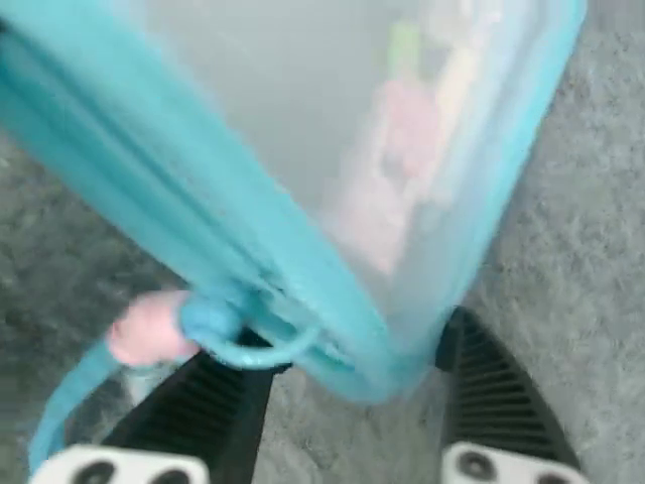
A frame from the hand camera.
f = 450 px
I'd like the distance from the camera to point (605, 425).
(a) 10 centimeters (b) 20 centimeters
b
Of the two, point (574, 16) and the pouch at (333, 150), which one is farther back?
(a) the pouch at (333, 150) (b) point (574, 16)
b
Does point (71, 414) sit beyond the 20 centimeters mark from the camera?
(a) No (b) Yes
a
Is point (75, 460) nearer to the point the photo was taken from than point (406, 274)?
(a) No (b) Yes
b
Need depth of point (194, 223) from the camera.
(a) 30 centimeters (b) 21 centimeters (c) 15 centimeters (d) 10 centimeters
d
